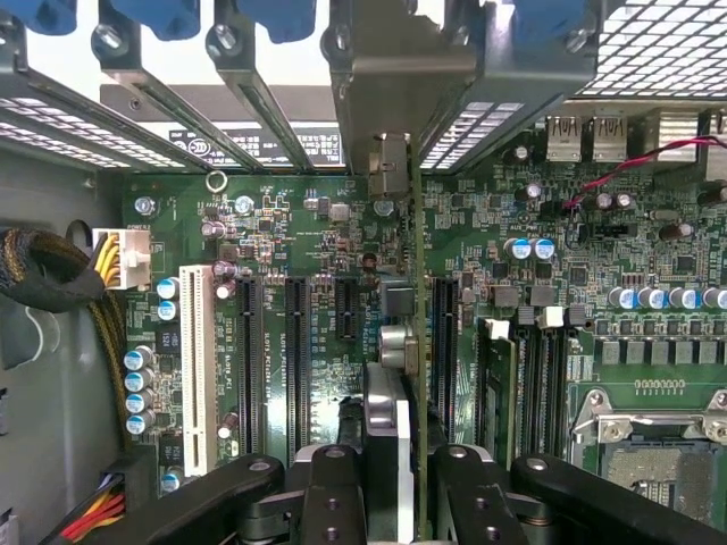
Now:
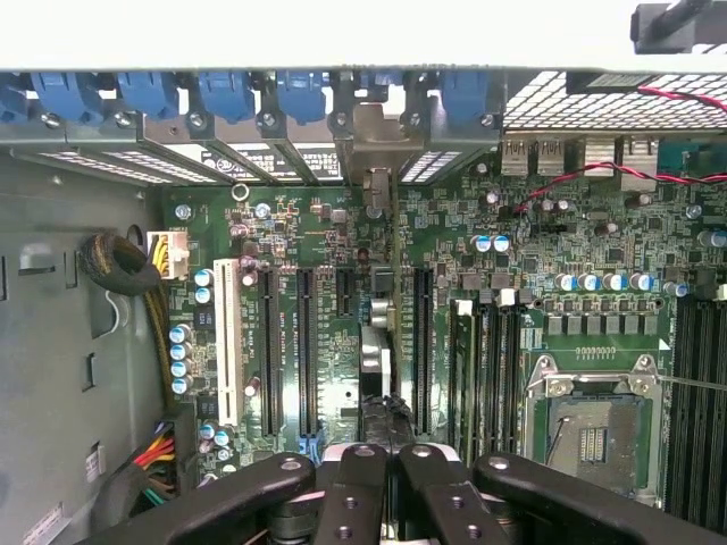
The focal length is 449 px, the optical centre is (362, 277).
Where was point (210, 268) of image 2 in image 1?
[176, 276]
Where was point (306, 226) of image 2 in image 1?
[298, 225]
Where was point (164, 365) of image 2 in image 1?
[118, 397]
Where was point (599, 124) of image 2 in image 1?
[686, 88]
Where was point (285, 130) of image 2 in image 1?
[252, 55]
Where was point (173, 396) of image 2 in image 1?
[129, 437]
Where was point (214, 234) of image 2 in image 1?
[183, 234]
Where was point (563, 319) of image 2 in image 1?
[622, 345]
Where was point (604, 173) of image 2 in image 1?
[684, 157]
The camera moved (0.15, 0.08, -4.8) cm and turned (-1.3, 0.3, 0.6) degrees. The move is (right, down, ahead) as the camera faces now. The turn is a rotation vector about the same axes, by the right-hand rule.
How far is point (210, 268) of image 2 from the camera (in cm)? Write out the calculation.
Match in image 1: (176, 276)
Lens distortion: small
With the camera's turn undone = (176, 276) rotated by (1.3, -0.3, -0.6) degrees = (173, 268)
Shift in x = 173 - 210 = -37 px
Pixels from centre = 173 - 362 = -189 px
Depth = (focal length * move right - pixels from centre * move ahead) / shift = (449 * 0.15 - (-189) * (-4.8)) / (-37) = (67.35 - 907.2) / (-37) = -839.85 / (-37) = 22.7 cm
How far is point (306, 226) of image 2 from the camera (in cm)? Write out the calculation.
Match in image 1: (298, 225)
Lens distortion: small
With the camera's turn undone = (298, 225) rotated by (1.3, -0.3, -0.6) degrees = (295, 215)
Shift in x = 295 - 306 = -11 px
Pixels from centre = 295 - 362 = -67 px
Depth = (focal length * move right - pixels from centre * move ahead) / shift = (449 * 0.15 - (-67) * (-4.8)) / (-11) = (67.35 - 321.6) / (-11) = -254.25 / (-11) = 23.1 cm
